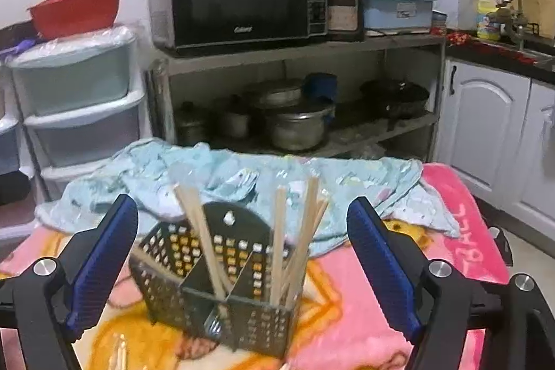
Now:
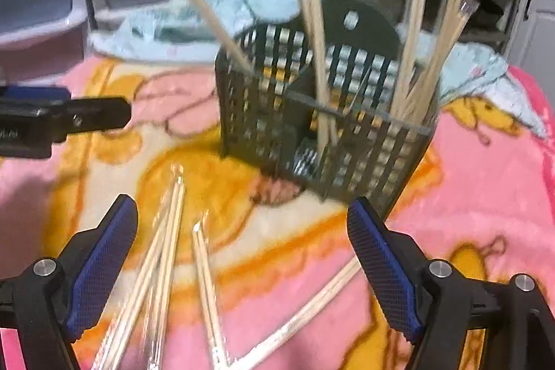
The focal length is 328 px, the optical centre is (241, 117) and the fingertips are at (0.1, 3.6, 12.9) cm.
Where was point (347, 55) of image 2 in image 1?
[232, 244]
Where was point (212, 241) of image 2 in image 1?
out of view
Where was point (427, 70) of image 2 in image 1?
[297, 249]
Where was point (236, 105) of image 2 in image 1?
[153, 289]
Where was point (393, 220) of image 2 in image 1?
[293, 358]
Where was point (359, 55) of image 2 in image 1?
[241, 243]
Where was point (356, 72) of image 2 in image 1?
[242, 255]
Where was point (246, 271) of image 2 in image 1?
out of view
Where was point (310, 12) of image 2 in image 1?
[194, 217]
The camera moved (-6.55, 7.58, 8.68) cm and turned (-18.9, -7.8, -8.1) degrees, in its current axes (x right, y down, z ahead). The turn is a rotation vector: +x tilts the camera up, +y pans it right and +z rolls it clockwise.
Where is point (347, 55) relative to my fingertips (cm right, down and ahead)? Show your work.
Match in image 1: (232, 244)
Lens distortion: too large to triangulate
Depth by eye ≈ 27.6 cm
Right of the camera ≈ 9.3 cm
Down from the camera ≈ -5.4 cm
From the fingertips = (right, down, depth) - fingertips = (9.3, -5.4, 27.6) - (0.1, 3.6, 12.9) = (9.2, -9.0, 14.7) cm
Would the fingertips close on that exact spot? no
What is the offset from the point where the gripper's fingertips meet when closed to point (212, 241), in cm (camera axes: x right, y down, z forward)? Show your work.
Match in image 1: out of view, so can't triangulate
Depth by eye ≈ 25.2 cm
Right of the camera ≈ -2.4 cm
Down from the camera ≈ 10.1 cm
From the fingertips = (right, down, depth) - fingertips = (-2.4, 10.1, 25.2) - (0.1, 3.6, 12.9) = (-2.5, 6.5, 12.3) cm
Would the fingertips close on that exact spot? no
